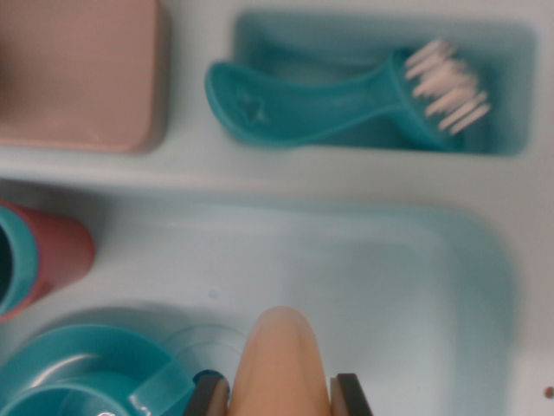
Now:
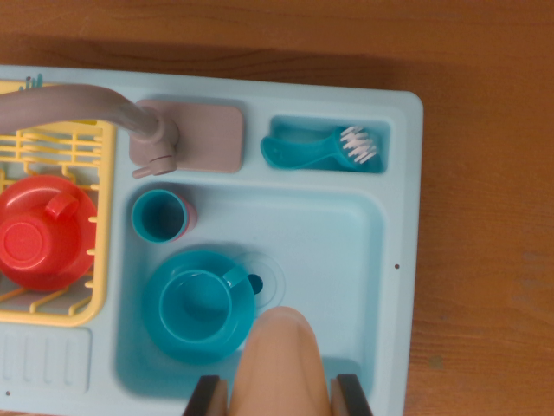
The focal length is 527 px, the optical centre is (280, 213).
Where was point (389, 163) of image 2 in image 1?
[534, 128]
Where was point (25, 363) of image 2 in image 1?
out of view
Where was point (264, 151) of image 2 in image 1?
[215, 97]
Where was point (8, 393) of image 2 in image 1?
out of view
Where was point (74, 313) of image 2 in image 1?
out of view
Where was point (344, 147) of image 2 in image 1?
[416, 94]
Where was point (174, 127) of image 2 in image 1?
out of view
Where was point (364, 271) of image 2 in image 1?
[444, 368]
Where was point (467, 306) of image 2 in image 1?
out of view
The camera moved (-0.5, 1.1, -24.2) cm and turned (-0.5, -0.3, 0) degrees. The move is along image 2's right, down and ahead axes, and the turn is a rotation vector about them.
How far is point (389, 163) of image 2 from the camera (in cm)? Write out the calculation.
Match in image 1: (534, 128)
Lens distortion: small
Without the rotation = (534, 128) rotated by (0.5, 0.3, 0) degrees = (538, 123)
Disparity in x = 538 − 389 = 149 px
Pixels from centre = 538 − 280 = 258 px
Depth = (focal length × move right − pixels from centre × move ahead) / disparity = (527 × (-0.5) − 258 × (-24.2)) / 149 = (-263.5 − (-6243.6)) / 149 = 5980.1 / 149 = 40.1 cm
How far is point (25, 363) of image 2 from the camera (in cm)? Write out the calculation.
Match in image 1: out of view, so can't triangulate
Estimated depth ≈ 41.2 cm
